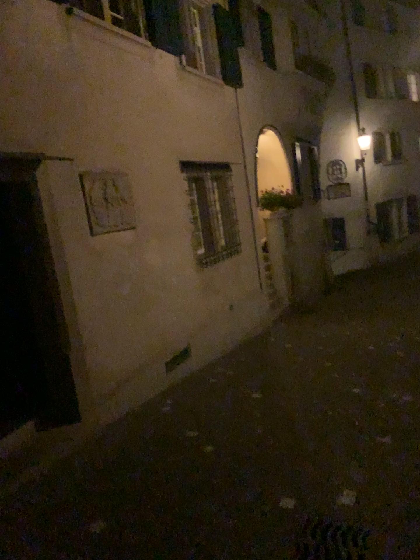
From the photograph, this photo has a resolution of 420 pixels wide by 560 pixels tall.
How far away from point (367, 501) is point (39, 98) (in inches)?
154

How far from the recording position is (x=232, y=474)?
131 inches

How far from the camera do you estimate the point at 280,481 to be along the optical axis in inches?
125

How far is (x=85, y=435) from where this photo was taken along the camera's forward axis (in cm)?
407

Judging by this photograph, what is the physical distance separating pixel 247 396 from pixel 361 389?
118 cm

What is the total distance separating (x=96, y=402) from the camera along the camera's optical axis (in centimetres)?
446

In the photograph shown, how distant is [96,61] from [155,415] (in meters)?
3.58

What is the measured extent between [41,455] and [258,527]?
74.6 inches

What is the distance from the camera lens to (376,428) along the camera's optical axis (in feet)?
12.8

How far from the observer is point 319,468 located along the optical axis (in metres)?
3.33

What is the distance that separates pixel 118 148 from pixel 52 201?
3.97 ft

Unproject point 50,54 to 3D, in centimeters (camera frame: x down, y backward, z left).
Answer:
(-193, -413, 140)

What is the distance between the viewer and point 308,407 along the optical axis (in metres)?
4.52

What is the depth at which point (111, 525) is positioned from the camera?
282cm

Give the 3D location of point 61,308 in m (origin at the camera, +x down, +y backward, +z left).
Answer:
(0.30, -4.07, 1.28)

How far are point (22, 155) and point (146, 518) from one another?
9.25 ft

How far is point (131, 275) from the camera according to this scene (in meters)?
4.98

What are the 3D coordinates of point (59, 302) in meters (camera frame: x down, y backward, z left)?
(0.24, -4.06, 1.30)
